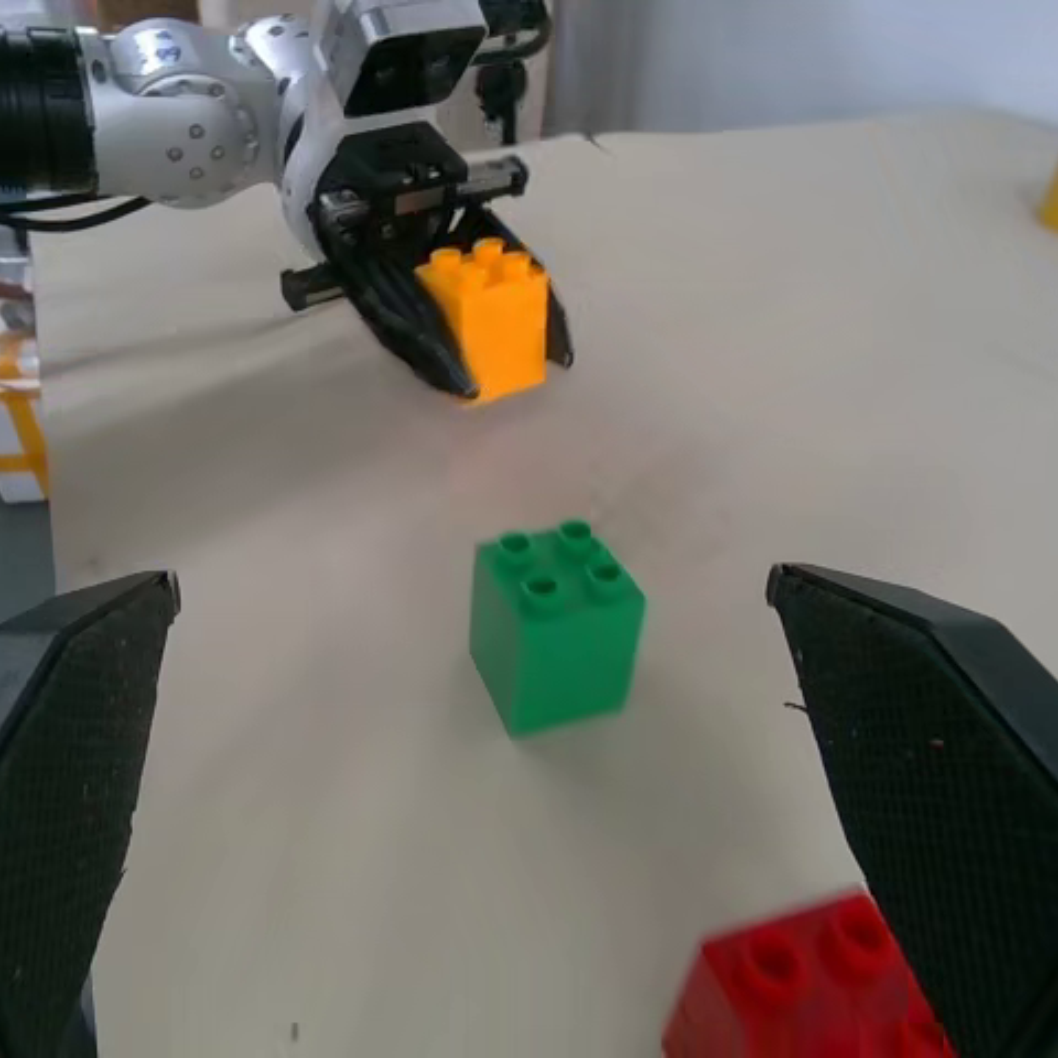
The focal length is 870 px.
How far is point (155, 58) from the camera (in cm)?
30.8
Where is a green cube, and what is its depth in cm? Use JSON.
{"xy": [558, 624], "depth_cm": 19.0}
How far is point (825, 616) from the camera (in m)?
0.091
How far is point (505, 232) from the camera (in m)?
0.338
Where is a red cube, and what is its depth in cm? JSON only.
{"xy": [803, 995], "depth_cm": 12.5}
